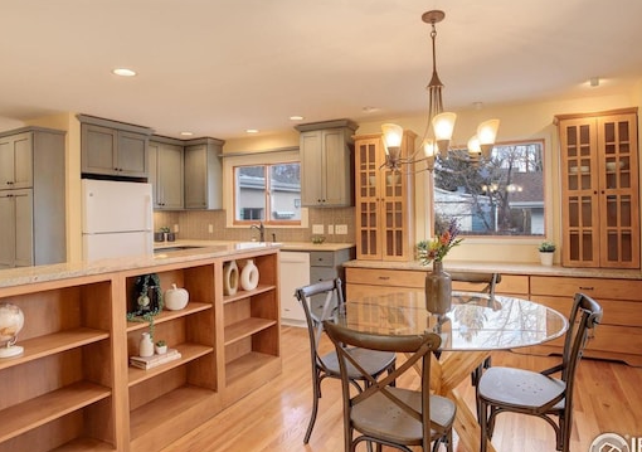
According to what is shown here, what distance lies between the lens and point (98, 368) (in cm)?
214

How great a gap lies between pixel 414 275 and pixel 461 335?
2122mm

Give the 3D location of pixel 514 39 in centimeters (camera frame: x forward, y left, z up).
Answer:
(255, -121, 116)

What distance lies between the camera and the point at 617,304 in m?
3.23

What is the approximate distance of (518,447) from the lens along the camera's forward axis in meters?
2.19

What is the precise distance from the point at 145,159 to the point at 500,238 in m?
4.08

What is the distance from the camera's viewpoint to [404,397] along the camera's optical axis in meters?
1.88

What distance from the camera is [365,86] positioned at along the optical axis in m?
3.49

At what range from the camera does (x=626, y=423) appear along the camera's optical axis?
2.37 m

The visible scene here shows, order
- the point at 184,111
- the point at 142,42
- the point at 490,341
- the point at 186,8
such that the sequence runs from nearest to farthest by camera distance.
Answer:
the point at 490,341 → the point at 186,8 → the point at 142,42 → the point at 184,111

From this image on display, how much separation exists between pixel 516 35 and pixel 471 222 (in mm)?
2244

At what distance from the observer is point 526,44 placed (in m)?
2.62

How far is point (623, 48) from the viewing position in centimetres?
268

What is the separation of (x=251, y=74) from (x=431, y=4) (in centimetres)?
155

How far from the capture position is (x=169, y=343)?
2690 mm

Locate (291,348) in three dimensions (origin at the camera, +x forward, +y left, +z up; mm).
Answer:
(3984, 277, -1168)

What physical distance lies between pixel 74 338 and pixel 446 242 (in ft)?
6.18

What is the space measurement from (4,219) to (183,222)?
219cm

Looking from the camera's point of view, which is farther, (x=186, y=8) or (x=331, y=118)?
(x=331, y=118)

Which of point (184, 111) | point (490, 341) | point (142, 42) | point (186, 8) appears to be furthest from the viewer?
point (184, 111)

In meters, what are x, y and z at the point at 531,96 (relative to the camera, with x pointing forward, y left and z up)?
(3.75, -1.95, 1.20)

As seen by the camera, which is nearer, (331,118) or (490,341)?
(490,341)

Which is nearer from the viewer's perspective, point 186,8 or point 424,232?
point 186,8
